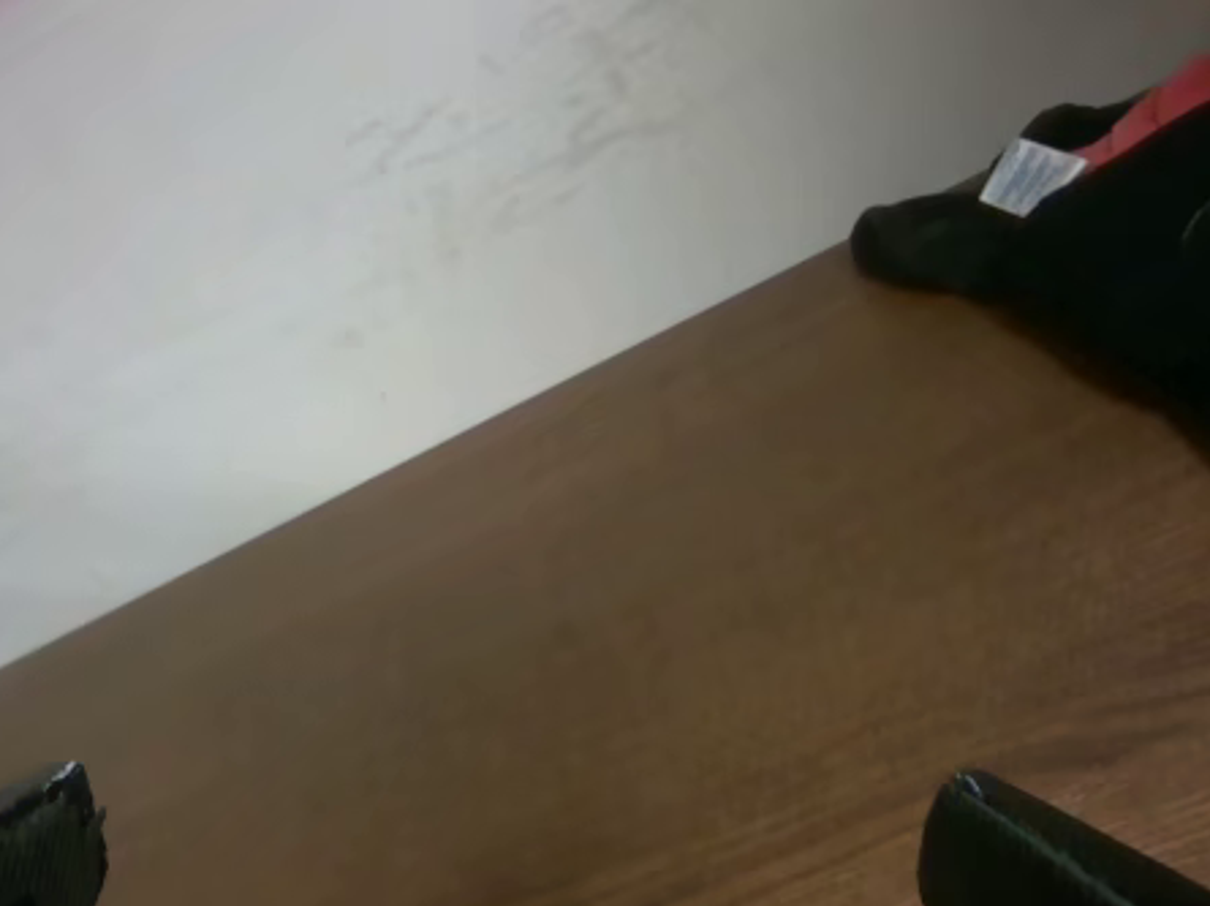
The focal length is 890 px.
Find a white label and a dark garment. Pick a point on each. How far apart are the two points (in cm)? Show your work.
White label: at (1037, 167), depth ~ 44.3 cm
Dark garment: at (1192, 270), depth ~ 33.4 cm
Gap in the image plane ~ 7.9 cm
Depth gap = 44.3 - 33.4 = 10.9 cm
Total distance = sqrt(gap in the image plane**2 + depth gap**2) = sqrt(7.9**2 + 10.9**2) = 13.5 cm
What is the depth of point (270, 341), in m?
0.599
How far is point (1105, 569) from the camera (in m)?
0.294
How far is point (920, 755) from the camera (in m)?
0.271
